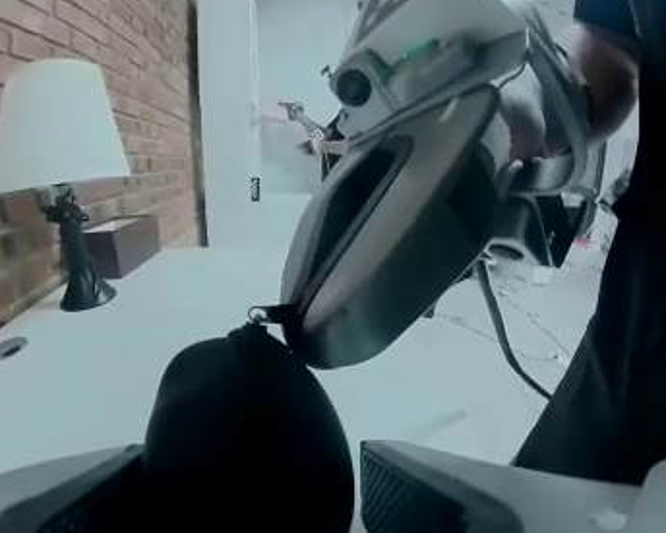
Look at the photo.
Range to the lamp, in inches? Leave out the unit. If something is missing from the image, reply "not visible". 9.6
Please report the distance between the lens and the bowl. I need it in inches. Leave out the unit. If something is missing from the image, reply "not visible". not visible
